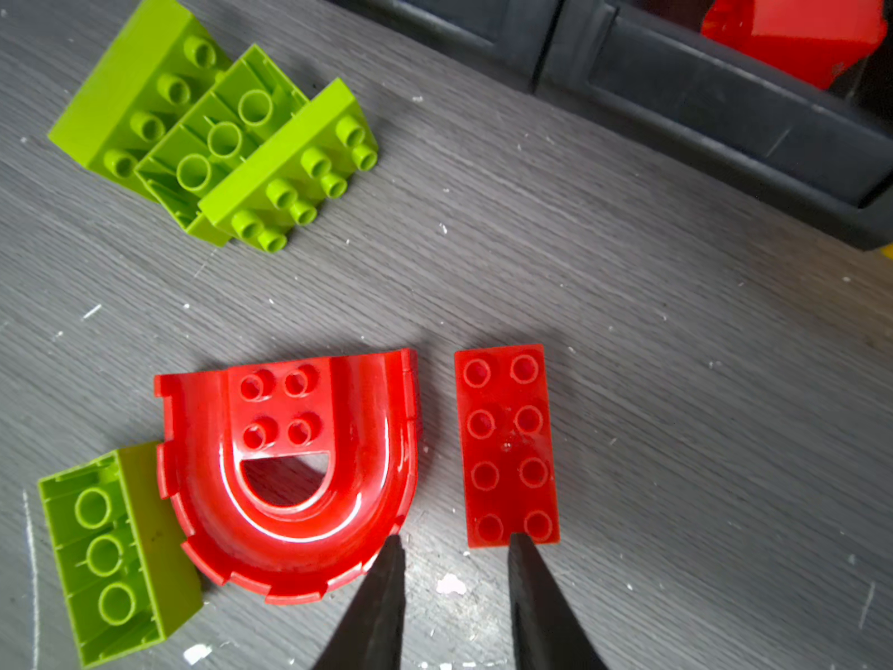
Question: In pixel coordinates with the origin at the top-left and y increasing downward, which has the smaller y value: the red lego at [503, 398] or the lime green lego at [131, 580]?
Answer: the red lego

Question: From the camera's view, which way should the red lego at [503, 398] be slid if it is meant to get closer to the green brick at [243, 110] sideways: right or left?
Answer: left

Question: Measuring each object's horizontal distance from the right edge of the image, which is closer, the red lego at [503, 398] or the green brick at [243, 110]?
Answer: the red lego

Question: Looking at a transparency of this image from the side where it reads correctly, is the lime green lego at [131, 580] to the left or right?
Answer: left

